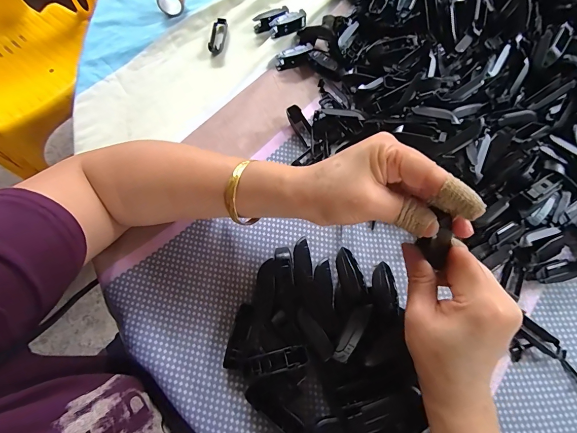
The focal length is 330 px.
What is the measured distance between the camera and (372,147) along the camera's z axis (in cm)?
22.1

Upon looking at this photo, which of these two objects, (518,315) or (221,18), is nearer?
(518,315)

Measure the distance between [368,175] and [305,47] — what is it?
26.2 cm

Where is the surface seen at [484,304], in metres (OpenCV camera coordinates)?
(0.122, 0.055, 0.204)

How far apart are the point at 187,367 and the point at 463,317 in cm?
23.1

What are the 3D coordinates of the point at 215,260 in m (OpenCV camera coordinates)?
(-0.073, 0.044, 0.328)

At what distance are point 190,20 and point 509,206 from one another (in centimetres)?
44.2

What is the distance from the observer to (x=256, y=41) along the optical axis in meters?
0.428

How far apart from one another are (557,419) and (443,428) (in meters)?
0.150

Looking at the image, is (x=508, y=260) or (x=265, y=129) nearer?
(x=508, y=260)

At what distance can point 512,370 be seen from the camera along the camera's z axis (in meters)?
0.294

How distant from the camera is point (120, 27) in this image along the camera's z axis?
1.464 feet

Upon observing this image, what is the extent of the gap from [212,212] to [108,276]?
12.9cm

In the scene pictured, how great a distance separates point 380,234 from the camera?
1.104 feet

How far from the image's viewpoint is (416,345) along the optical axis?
220 mm

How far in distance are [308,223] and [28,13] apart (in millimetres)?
1352

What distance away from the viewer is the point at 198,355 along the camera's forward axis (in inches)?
11.76

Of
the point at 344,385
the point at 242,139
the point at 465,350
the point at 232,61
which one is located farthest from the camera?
the point at 232,61

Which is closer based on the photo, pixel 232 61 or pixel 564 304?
pixel 564 304

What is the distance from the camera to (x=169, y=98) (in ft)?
1.320

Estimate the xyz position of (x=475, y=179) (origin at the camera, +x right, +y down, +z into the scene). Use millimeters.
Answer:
(179, -35, 315)

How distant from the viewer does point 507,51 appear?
0.359m

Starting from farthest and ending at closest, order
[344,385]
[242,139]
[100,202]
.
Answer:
[242,139] → [100,202] → [344,385]
